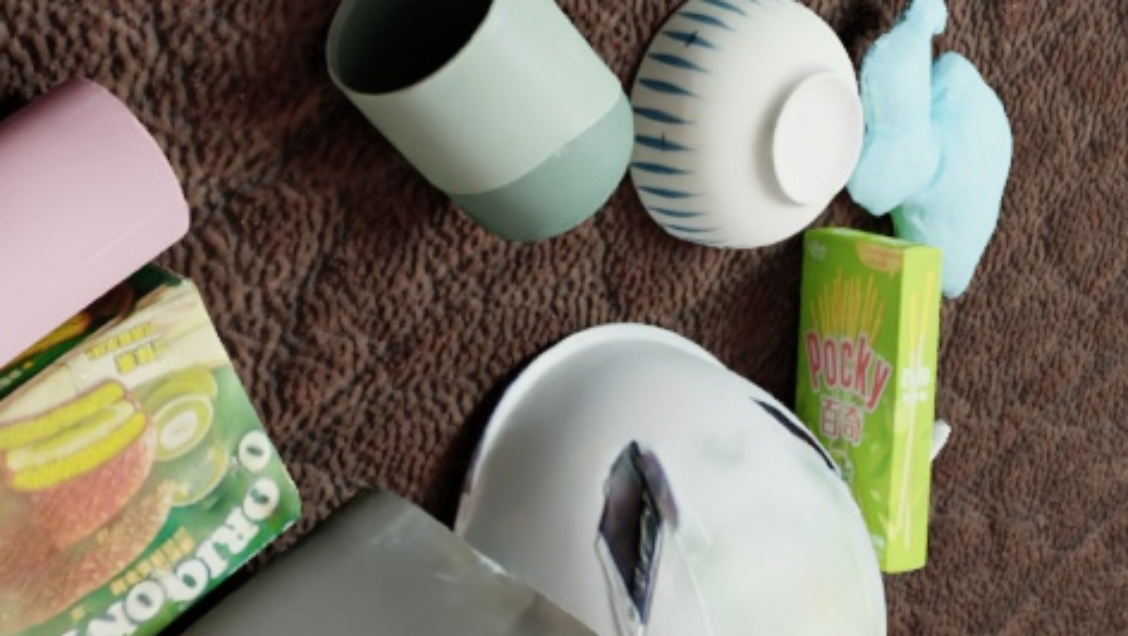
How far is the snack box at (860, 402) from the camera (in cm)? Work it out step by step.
Endpoints: (886, 235), (886, 573)
Real span ≈ 16.5 cm
Span in pixels = 573 - 235 = 338 px
Focal length ≈ 2190 px
Depth = focal length * real span / span in pixels = 2190 * 16.5 / 338 = 106.9 cm
